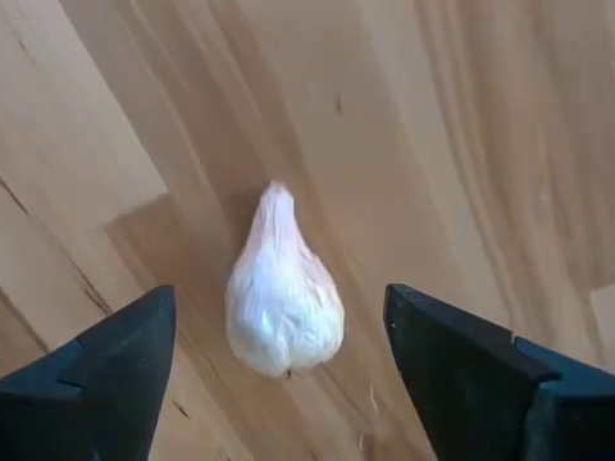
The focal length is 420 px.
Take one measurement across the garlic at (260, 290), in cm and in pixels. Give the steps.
Actual span: about 3.7 cm
Opposite edges: (227, 307), (321, 261)
Apparent span = sqrt((321 - 227)^2 + (307 - 261)^2) = 105 px
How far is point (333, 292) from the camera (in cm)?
14.3
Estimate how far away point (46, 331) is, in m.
0.183
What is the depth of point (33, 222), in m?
0.165
